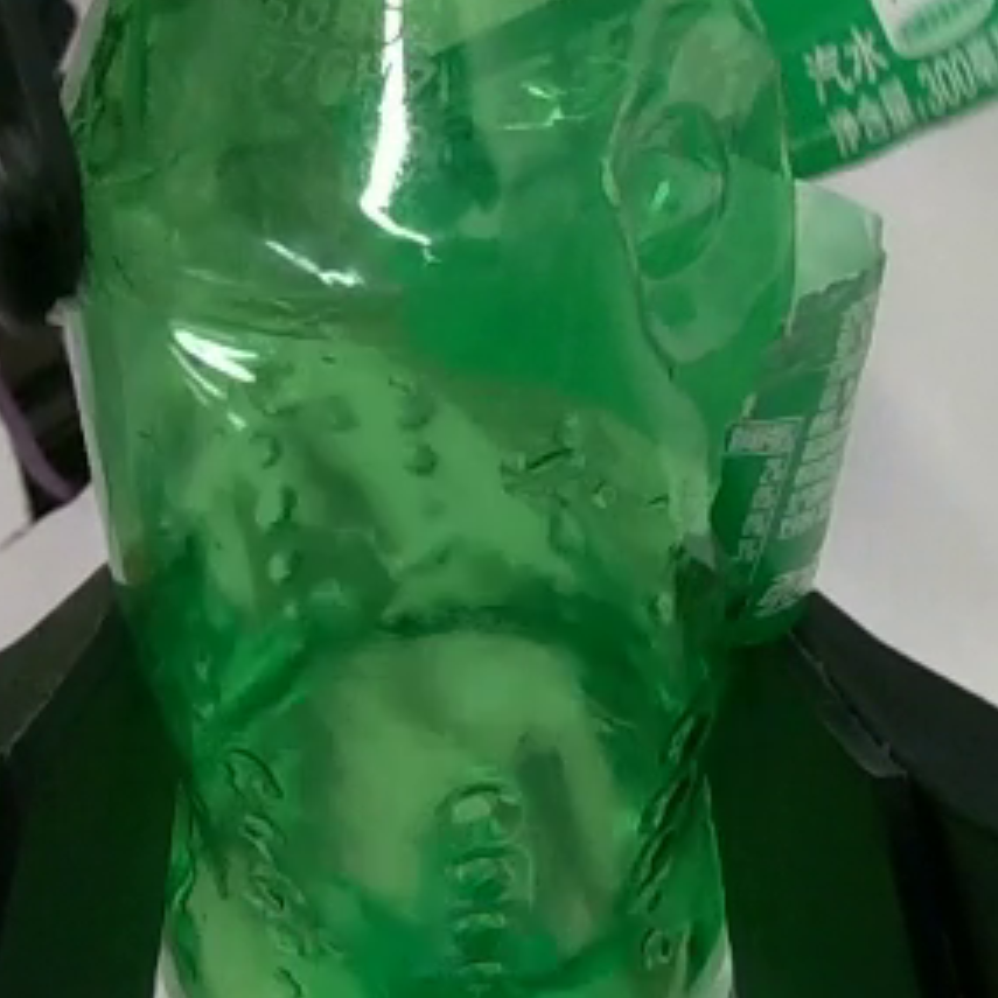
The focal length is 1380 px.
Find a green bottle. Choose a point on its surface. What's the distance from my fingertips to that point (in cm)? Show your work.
Where the fingertips would meet: pixel (443, 566), depth ≈ 14.9 cm
Green bottle: pixel (439, 201), depth ≈ 8.6 cm
Forward = object depth − fingertip depth = 8.6 − 14.9 = -6.3 cm
Right of the fingertips ≈ 0.1 cm
Down from the fingertips ≈ -3.3 cm
Straight-line distance = √(forward² + right² + down²) = √((-6.3)² + 0.1² + (-3.3)²) = 7.1 cm
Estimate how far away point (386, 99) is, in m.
0.086
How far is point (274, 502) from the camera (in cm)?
9.5
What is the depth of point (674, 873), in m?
0.111
